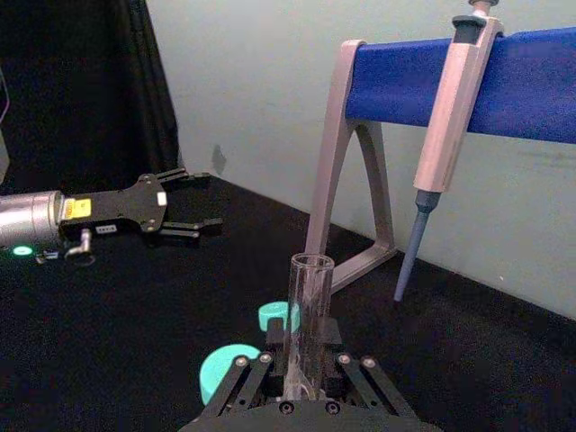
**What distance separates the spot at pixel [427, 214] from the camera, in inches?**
10.9 inches

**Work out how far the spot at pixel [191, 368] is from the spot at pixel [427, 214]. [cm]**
25.1 centimeters

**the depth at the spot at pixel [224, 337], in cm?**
36.5 centimeters

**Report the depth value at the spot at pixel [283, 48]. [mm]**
566 millimeters

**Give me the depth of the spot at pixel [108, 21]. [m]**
0.850 meters

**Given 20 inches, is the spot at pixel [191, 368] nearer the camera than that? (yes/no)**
Yes

